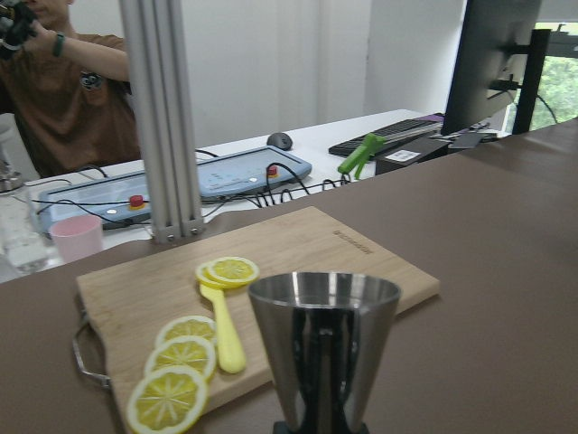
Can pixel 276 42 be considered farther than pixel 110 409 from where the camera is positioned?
Yes

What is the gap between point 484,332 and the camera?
40.9 centimetres

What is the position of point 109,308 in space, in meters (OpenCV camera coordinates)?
(-0.180, 0.089, 0.421)

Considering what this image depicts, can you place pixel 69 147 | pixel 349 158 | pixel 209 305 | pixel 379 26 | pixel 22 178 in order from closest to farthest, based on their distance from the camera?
1. pixel 209 305
2. pixel 22 178
3. pixel 349 158
4. pixel 69 147
5. pixel 379 26

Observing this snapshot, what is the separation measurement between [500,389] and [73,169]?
1.309 metres

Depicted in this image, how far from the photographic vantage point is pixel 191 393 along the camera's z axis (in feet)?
1.044

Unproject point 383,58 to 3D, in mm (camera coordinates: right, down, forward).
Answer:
(514, -882, 2300)

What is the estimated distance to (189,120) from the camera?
0.519 m

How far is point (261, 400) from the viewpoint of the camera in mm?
341

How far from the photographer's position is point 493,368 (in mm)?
367

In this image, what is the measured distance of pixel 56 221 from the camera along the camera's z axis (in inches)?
31.83

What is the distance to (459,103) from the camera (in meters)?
0.888

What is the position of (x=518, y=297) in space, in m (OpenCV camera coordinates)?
(0.250, 0.084, 0.457)

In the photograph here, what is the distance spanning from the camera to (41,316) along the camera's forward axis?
0.436 m

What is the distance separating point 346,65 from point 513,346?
2.248 m

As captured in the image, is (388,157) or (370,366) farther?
(388,157)

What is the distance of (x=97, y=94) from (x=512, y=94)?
118.0cm

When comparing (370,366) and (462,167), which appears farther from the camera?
(462,167)

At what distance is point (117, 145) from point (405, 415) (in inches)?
50.01

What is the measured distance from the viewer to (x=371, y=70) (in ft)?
7.554

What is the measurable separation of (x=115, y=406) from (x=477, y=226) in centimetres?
50.9

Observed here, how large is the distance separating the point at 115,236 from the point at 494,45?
2.942 ft

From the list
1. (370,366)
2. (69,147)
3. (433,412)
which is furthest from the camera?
(69,147)
